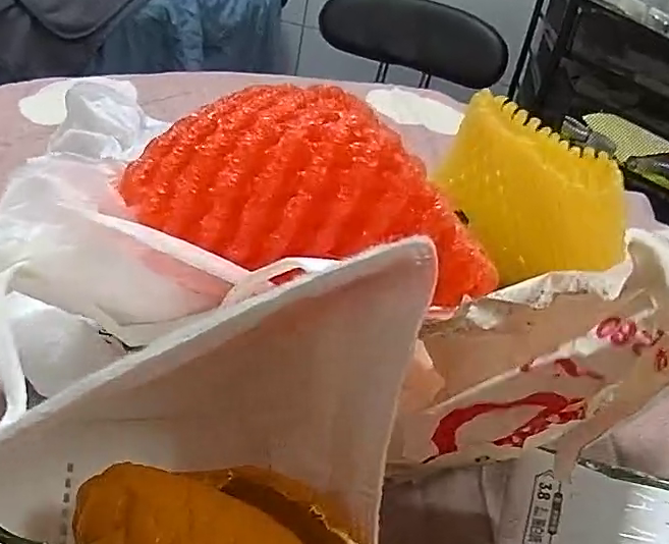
Q: distance between the spot at (379, 242) and the spot at (6, 71)? Report lengths in cm. Round it. 67
farther from camera: the spot at (419, 142) or the spot at (379, 242)? spot at (419, 142)
What's the spatial distance between the spot at (381, 2) and the spot at (499, 318)? Report lengths in cm. Round it. 103
quick check: the spot at (381, 2) or the spot at (89, 255) closer to cam? spot at (89, 255)
I want to know how far the spot at (74, 491) is from the camera. Report lengths in cm. Round it. 10
Judging by depth only, is the spot at (6, 71) nearer to the viewer than the spot at (499, 318)? no
